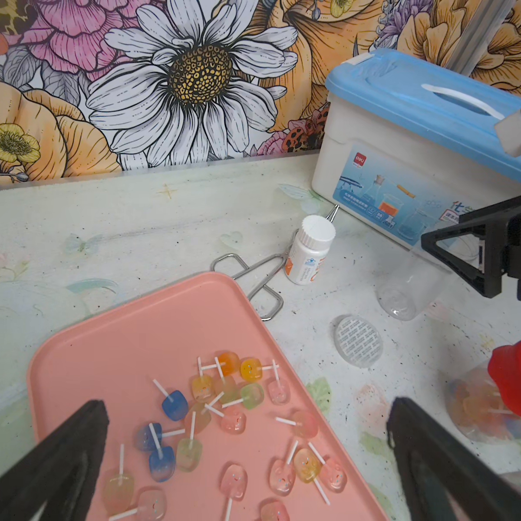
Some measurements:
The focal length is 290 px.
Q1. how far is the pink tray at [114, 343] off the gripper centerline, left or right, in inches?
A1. 5.7 inches left, approximately.

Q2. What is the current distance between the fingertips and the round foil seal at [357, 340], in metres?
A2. The fingertips are 0.291 metres from the round foil seal at [357, 340].

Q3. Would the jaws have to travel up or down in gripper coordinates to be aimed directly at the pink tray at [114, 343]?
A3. In the gripper's own frame, pointing straight at the pink tray at [114, 343] requires the gripper to move down.

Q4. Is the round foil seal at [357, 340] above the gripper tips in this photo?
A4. Yes.

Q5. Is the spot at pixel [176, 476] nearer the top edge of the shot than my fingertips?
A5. No.

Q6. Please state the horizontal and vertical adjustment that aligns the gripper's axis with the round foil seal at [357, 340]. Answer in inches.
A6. The in-plane displacement from the gripper axis to the round foil seal at [357, 340] amounts to 5.0 inches right and 6.3 inches down.

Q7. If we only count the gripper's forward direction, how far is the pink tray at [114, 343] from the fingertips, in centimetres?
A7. Something like 17.3 centimetres.

